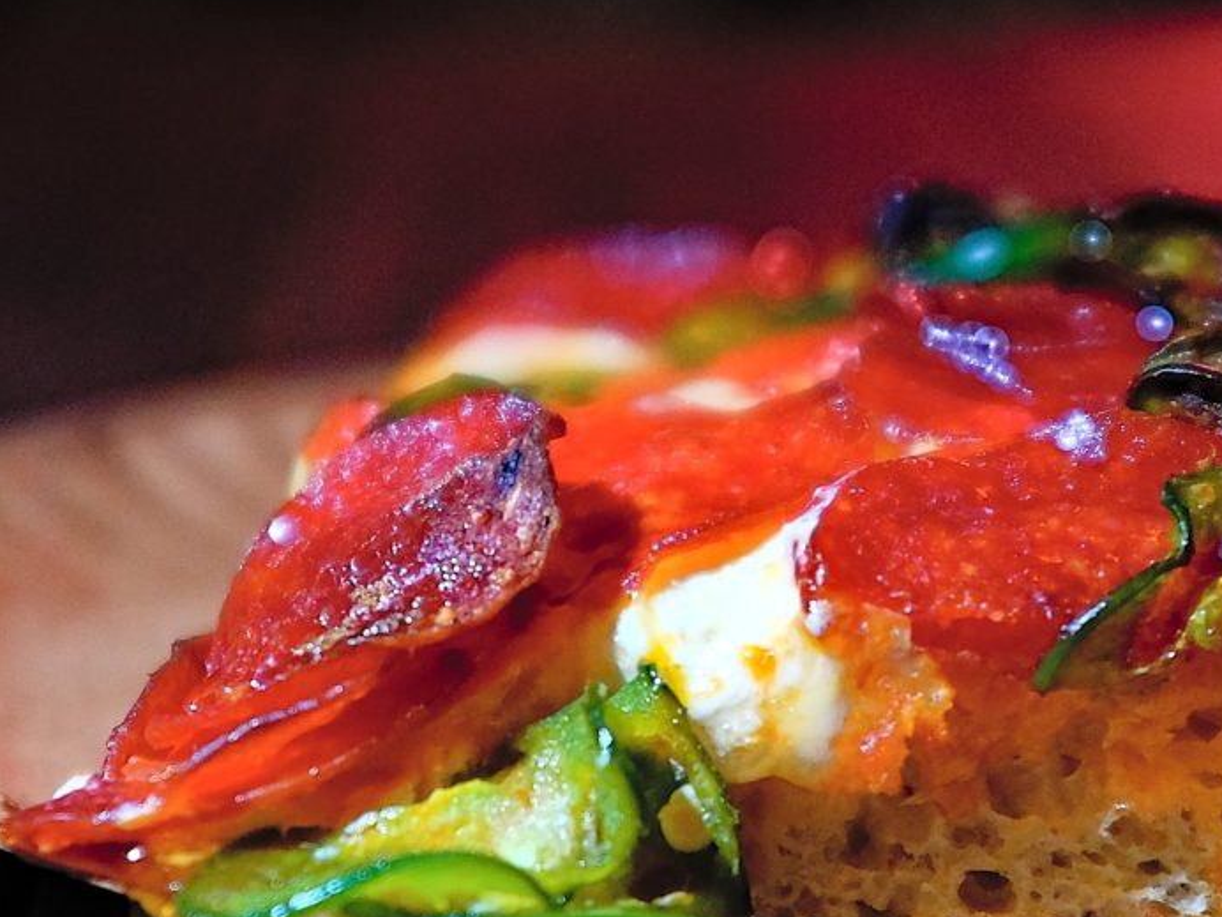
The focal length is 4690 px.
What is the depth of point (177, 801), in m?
0.35
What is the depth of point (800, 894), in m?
0.36
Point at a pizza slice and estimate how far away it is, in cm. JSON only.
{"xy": [996, 629], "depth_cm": 36.1}
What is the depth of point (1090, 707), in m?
0.36
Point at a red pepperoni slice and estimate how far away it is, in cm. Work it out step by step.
Location: (329, 619)
Edge pixels: (25, 845), (548, 421)
Apparent size = √((548 - 25)² + (845 - 421)²) = 673 px
Real size ≈ 5.3 cm
Depth = focal length × real size / apparent size = 4690 × 5.3 / 673 = 36.9 cm
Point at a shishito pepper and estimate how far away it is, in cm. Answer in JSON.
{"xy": [505, 848], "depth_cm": 34.9}
